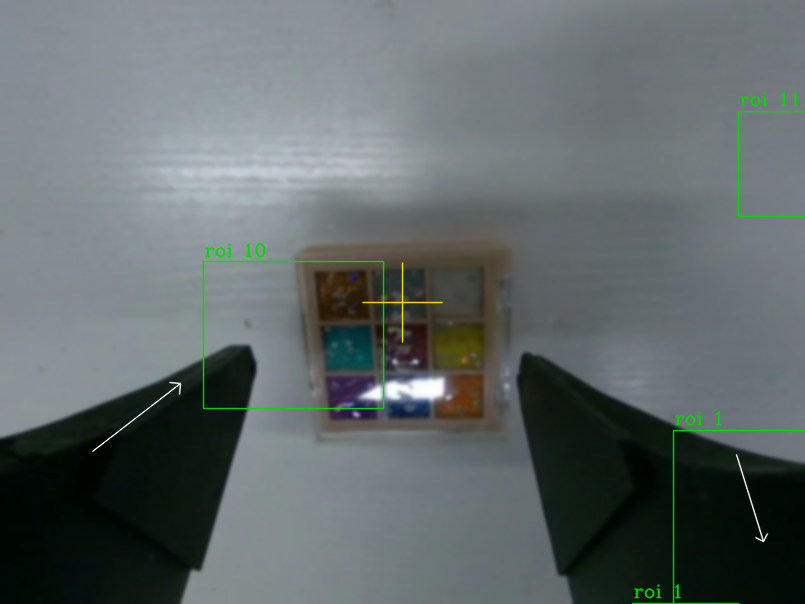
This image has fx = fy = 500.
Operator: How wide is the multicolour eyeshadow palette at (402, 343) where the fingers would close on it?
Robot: around 7.0 centimeters
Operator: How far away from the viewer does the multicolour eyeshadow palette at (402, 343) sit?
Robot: around 17.1 centimeters
